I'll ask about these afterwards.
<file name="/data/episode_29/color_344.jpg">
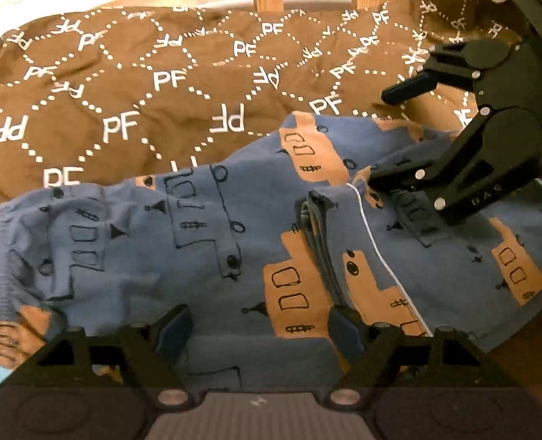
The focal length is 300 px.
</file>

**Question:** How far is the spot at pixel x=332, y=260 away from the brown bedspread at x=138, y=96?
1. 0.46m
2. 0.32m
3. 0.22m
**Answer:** 3

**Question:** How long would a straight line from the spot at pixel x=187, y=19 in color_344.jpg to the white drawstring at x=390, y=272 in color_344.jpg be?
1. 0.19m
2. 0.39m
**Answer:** 2

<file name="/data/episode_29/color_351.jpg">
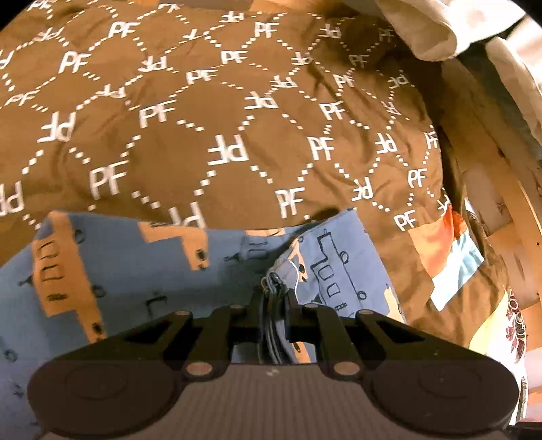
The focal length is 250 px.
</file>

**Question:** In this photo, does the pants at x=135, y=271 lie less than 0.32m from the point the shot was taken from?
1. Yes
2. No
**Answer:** 1

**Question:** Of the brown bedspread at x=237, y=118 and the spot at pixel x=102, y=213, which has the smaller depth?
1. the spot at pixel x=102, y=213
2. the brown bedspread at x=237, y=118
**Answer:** 1

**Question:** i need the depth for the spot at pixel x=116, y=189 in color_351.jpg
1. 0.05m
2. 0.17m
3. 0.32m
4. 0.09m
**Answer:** 2

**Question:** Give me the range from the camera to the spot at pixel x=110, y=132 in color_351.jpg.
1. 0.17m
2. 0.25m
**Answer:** 1

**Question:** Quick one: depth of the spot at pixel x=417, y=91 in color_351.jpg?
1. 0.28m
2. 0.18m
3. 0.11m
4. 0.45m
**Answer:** 1

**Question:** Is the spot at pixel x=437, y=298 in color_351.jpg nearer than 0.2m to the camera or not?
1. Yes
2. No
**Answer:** 2

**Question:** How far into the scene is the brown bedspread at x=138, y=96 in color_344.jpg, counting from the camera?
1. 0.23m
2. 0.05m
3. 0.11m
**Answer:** 1

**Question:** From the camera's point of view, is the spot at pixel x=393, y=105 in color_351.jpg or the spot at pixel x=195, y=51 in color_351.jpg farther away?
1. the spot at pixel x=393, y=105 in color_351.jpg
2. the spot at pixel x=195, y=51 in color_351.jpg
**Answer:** 1

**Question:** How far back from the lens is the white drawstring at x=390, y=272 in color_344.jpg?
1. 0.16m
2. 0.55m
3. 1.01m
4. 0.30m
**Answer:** 1

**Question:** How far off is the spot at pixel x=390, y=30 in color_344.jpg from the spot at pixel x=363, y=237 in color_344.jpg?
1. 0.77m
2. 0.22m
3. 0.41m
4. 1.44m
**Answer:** 3

